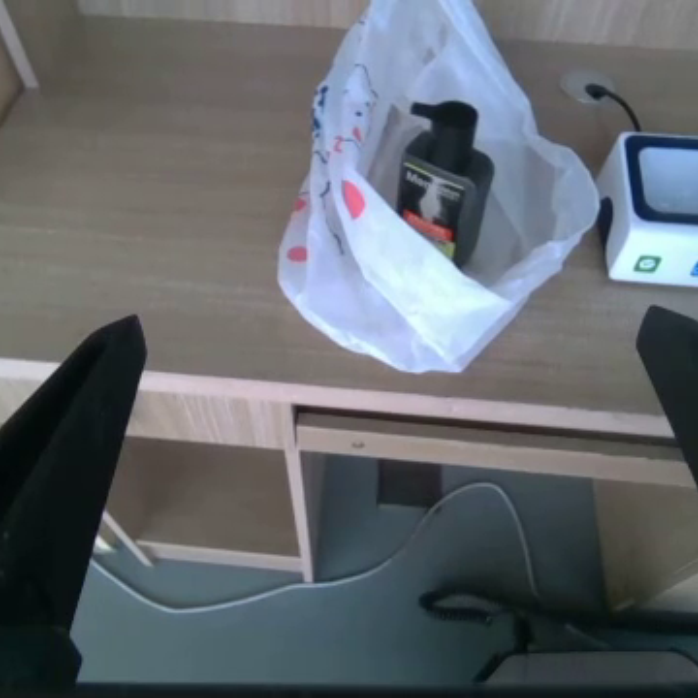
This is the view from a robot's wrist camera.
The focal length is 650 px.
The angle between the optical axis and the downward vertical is 35°.
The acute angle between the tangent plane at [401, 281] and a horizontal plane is 71°.
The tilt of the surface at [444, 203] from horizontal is 88°.
